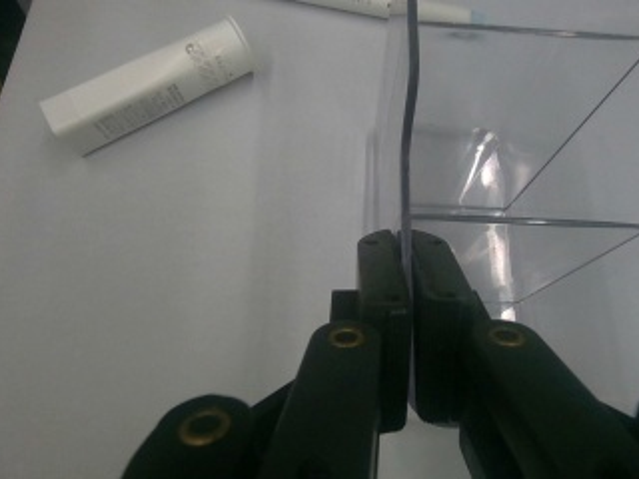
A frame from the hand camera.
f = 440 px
[INFO] the short white tube @ <114, 104> depth (from camera): 181 millimeters
[INFO] the short white tube @ <114, 104> estimated length: 87 millimeters
